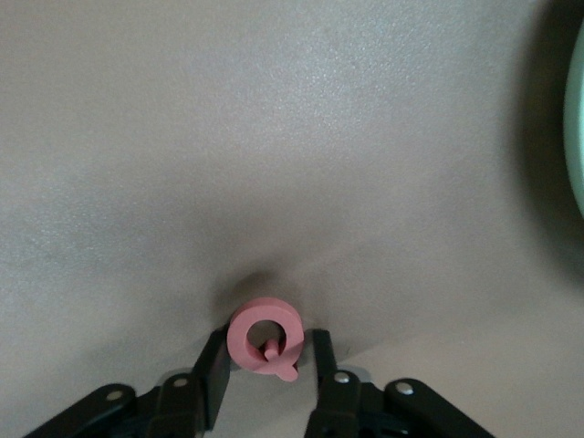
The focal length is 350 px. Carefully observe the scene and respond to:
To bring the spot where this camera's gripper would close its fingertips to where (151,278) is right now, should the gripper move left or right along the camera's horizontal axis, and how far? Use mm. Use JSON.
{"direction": "left", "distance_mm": 49}

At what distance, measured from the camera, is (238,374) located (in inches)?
6.27

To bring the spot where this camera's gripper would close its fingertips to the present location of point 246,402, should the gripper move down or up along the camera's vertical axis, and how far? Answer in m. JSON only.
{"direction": "down", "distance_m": 0.025}

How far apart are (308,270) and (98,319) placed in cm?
9.3

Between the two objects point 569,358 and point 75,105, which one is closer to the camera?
point 75,105

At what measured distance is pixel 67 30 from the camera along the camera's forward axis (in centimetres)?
12.8

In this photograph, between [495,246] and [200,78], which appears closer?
[200,78]

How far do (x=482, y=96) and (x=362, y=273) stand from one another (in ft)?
0.288

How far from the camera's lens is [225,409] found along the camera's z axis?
16.2 cm

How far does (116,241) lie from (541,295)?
190mm

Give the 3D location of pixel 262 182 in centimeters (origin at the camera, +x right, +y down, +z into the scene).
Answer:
(-1.3, -1.6, 14.3)

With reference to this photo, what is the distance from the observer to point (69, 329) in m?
0.150

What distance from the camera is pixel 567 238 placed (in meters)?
0.156

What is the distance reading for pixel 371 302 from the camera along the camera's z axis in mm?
157

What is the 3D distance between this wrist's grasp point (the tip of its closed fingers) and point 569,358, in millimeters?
144

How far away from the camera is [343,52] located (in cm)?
13.6

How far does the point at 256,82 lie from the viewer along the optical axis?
0.136 meters

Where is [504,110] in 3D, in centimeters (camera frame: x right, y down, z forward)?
(8.6, -4.5, 14.4)

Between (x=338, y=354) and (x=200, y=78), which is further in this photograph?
(x=338, y=354)

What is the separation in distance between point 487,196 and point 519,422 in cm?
11.8

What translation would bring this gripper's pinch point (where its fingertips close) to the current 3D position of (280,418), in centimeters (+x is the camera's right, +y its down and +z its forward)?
(0.4, 3.3, 0.1)

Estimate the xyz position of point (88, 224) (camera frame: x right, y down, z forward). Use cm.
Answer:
(-8.3, 0.2, 14.2)

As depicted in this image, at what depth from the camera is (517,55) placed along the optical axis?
5.51 inches

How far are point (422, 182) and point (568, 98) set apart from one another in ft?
0.189

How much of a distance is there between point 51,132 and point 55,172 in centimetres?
1.5
